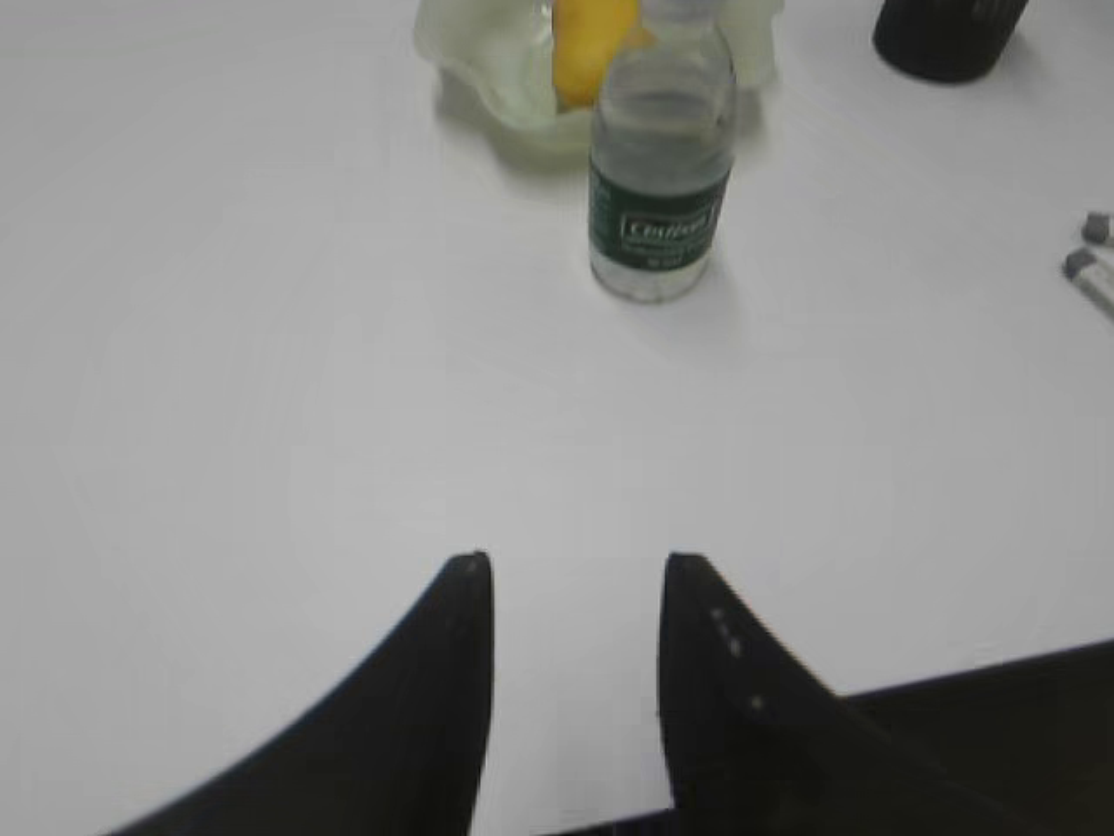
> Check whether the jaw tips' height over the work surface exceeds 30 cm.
no
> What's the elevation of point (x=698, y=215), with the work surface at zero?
6.0 cm
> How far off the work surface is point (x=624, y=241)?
4.4 cm
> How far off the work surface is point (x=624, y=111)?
10.9 cm
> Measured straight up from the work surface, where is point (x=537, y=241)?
0.0 cm
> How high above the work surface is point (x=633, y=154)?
9.3 cm
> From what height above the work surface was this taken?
33.7 cm
